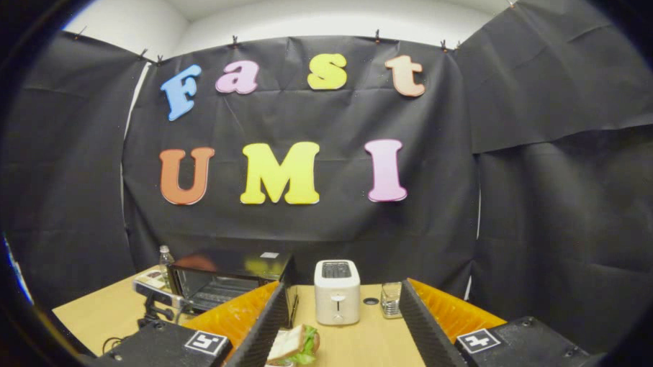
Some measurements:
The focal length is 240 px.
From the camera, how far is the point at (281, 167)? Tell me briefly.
986 mm, roughly.

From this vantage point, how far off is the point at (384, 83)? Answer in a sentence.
The depth is 982 mm.

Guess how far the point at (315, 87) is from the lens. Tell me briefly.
Depth: 996 mm.

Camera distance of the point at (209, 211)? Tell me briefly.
958 mm, roughly.

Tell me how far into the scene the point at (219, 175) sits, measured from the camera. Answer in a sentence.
It's about 974 mm away.

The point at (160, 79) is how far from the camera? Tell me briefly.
913 mm from the camera.

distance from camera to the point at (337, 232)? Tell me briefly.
948 mm, roughly.

